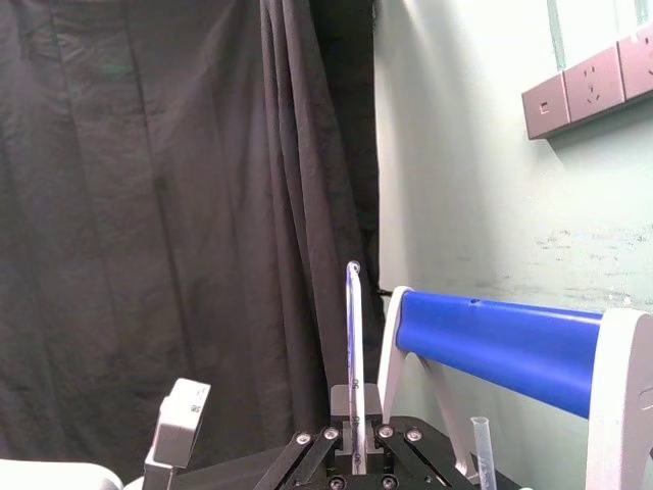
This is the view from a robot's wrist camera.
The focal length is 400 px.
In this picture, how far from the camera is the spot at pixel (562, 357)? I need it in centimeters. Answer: The camera is 28.3 centimeters from the spot at pixel (562, 357).
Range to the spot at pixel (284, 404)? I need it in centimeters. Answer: About 109.5 centimeters.
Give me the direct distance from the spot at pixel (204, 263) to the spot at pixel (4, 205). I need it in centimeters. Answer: Roughly 54.9 centimeters in a straight line.
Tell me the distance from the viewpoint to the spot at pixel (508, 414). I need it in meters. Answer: Around 0.909 meters.
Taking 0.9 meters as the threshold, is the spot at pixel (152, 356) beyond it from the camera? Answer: Yep
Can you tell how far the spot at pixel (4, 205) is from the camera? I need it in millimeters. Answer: The camera is 1070 millimeters from the spot at pixel (4, 205).
